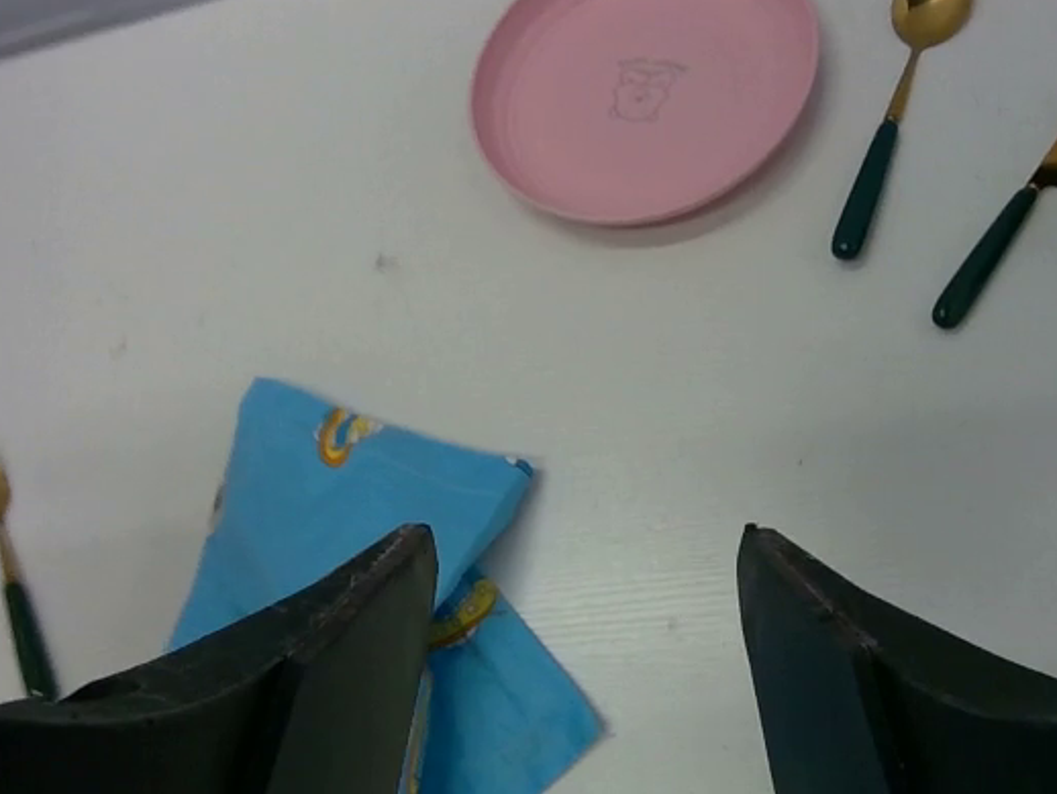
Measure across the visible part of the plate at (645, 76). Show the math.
Actual span ≈ 19.9 cm
Edge pixels: (474, 84), (811, 84)
Span in the image = 811 - 474 = 337 px
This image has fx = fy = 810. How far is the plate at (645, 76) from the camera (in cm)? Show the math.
Distance = focal length × actual span / span in the image = 810 × 19.9 / 337 = 47.8 cm
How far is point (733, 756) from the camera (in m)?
0.350
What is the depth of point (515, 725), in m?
0.379
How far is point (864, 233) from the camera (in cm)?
39.5
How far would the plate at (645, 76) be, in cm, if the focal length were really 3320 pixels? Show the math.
Distance = focal length × actual span / span in the image = 3320 × 19.9 / 337 = 196.0 cm
